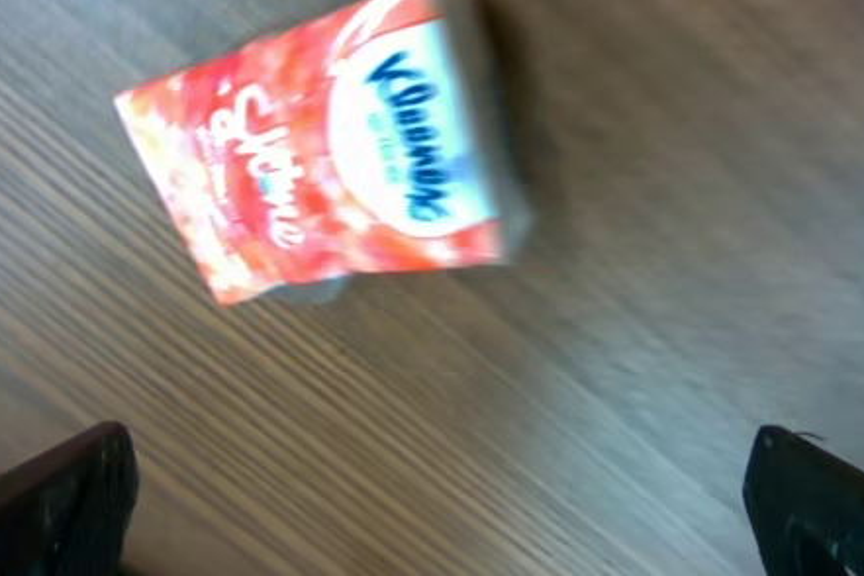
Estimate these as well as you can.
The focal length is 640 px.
The pink-orange tissue pack — how much sideways and how much up or down to line up? Report lengths in cm. -> left by 2.1 cm, up by 3.5 cm
What's the approach distance from the fingertips to the pink-orange tissue pack? Report lengths in cm. -> 3.7 cm
